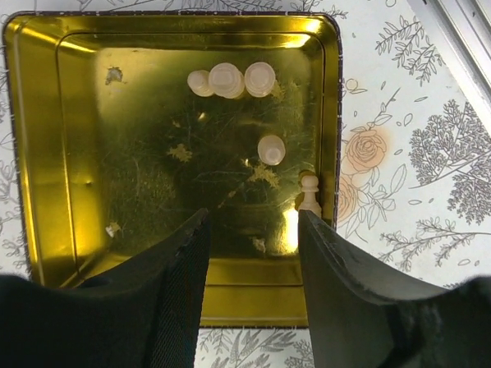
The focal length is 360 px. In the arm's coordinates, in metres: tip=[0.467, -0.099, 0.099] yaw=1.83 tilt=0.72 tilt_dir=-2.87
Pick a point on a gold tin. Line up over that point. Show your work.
Gold tin: at (136, 149)
Spot straight below the gripper: (257, 182)
Offset right in the image ≈ -0.079 m
Offset up in the image ≈ 0.022 m
Image right, in the arm's axes = (cos(yaw), sin(yaw)) = (cos(1.83), sin(1.83)) = (-0.256, 0.967)
Image up, in the arm's axes = (-sin(yaw), cos(yaw)) = (-0.967, -0.256)
Move = offset right × image right + offset up × image up = -0.079 × (-0.256, 0.967) + 0.022 × (-0.967, -0.256) = (-0.001, -0.082) m
New position = tip + move = (0.467, -0.099) + (-0.001, -0.082) = (0.466, -0.181) m
Distance to move = √((-0.001)² + (-0.082)²) = 0.082 m
Lined up to begin with (within 0.02 m)? 0.082 ≥ 0.02, so no
